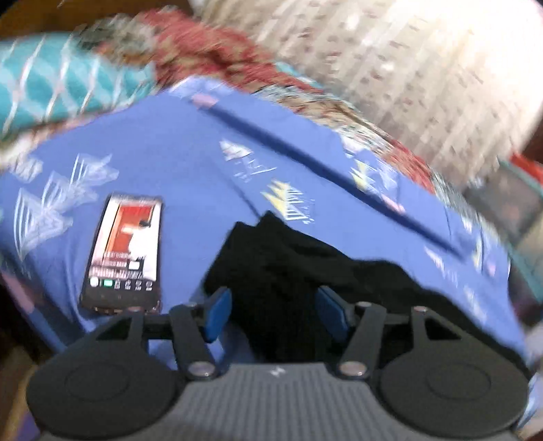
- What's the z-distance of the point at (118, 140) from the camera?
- 37.5 centimetres
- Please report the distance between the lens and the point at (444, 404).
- 3.7 centimetres
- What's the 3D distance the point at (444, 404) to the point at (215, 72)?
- 97.0 centimetres
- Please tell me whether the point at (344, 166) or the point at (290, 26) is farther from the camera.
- The point at (290, 26)
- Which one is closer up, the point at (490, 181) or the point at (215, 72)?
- The point at (215, 72)
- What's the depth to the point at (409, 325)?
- 7.7 centimetres
